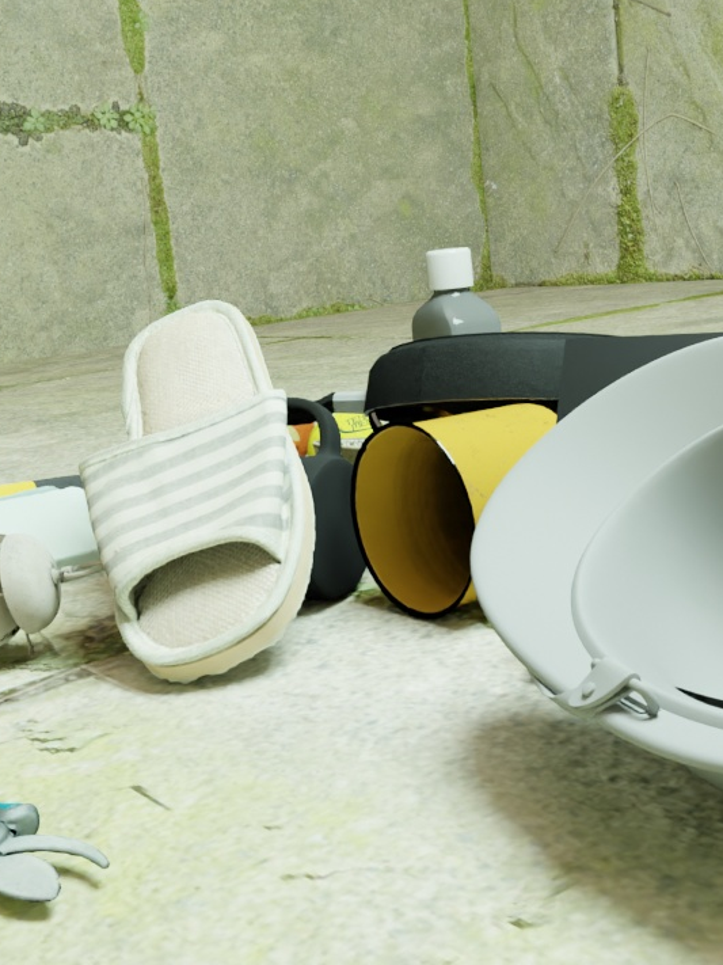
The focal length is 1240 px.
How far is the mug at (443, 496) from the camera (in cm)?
65.8
